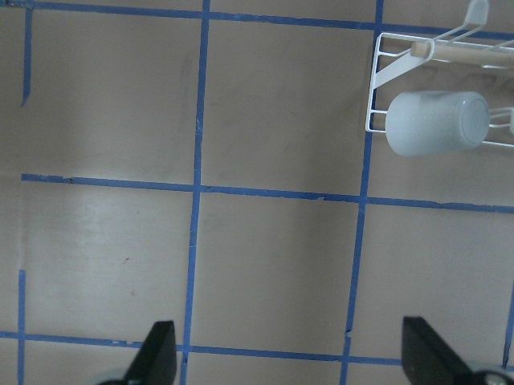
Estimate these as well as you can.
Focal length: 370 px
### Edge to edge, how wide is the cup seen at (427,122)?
approx. 6.4 cm

